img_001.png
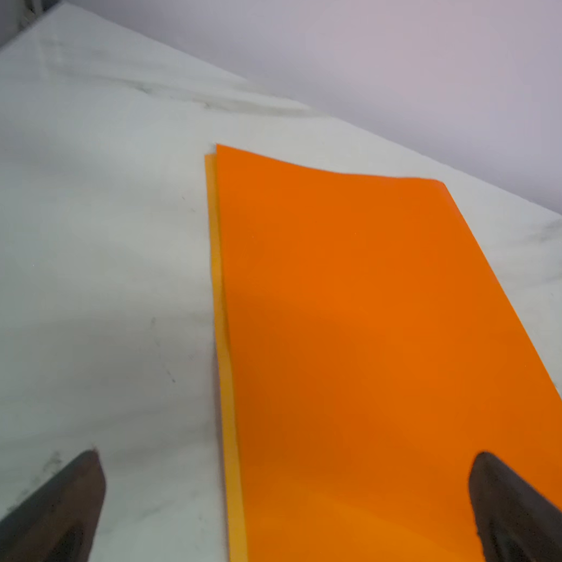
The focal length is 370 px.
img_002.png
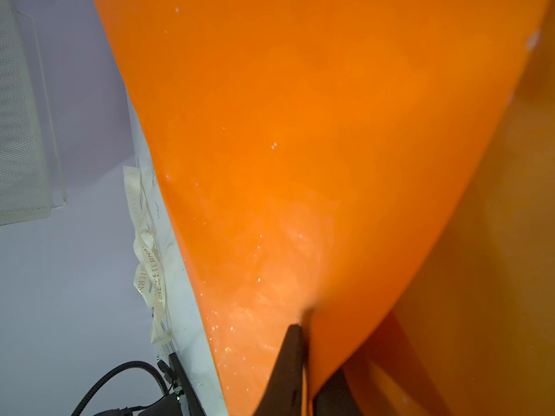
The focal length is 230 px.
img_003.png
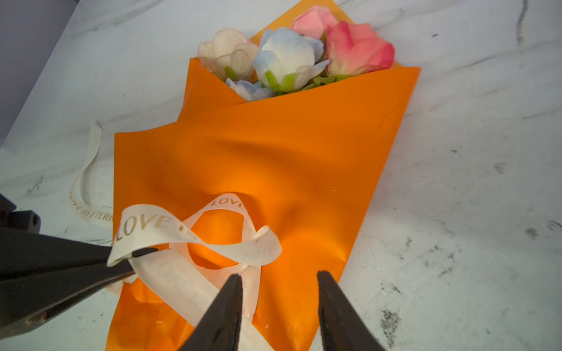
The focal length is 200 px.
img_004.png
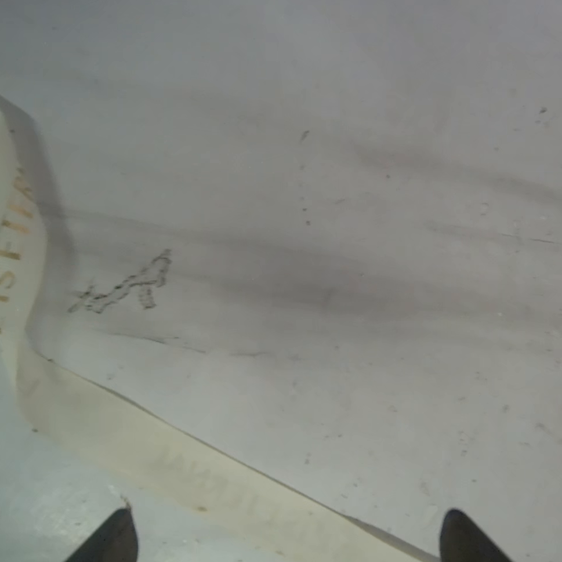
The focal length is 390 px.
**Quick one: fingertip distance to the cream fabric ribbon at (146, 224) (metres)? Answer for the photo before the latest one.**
about 0.075m

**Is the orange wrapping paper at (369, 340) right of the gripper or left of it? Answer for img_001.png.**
right

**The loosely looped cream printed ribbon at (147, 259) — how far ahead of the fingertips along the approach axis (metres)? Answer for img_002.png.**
about 0.257m

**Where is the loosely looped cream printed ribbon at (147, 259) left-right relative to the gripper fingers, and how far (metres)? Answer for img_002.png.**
left 0.263m

